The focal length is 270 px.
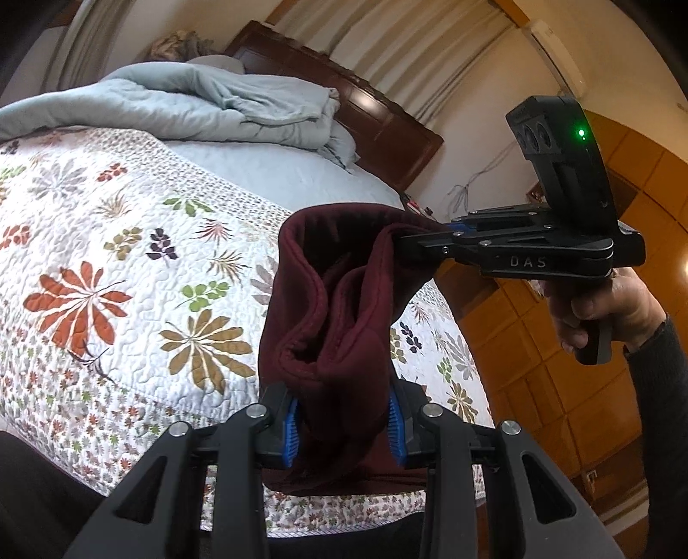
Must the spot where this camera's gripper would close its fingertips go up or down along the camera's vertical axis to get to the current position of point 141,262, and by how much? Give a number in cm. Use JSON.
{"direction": "up", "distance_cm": 8.2}

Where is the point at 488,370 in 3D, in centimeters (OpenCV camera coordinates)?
(95.2, 51.1, 149.4)

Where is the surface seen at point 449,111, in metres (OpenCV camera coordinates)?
(0.803, -1.375, 1.528)

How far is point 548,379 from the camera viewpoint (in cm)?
108.1

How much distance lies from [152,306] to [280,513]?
0.326m

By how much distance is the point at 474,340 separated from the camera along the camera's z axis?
1688 millimetres

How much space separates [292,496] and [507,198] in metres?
2.612

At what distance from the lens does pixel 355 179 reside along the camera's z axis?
134.1 centimetres

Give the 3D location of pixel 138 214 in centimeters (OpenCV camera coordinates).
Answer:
(-38.7, -14.7, 36.9)

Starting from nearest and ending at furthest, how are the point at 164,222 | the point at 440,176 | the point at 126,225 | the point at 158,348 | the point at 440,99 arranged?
1. the point at 158,348
2. the point at 126,225
3. the point at 164,222
4. the point at 440,99
5. the point at 440,176

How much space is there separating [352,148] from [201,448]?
1601 mm

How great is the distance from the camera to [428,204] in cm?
205.8

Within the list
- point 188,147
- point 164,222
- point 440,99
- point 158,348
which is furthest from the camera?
point 440,99

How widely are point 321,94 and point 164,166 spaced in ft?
3.453

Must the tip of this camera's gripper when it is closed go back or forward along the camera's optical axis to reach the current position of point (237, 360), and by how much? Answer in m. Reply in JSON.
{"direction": "forward", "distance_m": 0.207}

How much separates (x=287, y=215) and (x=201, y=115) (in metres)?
0.487

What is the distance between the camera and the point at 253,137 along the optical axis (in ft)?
2.885

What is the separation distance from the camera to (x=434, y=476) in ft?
0.169

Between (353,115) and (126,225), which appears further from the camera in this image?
(353,115)

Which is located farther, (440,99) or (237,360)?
(440,99)

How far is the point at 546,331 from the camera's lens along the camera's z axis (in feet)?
3.958

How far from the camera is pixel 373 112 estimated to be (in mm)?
1492

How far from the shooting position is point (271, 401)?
84 millimetres

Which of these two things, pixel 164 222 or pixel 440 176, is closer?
pixel 164 222

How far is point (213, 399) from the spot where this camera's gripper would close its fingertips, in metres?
0.239

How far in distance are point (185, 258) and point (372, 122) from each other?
5.432 ft

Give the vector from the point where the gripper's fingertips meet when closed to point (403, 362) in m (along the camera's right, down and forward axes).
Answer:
(0.130, 0.116, 0.419)
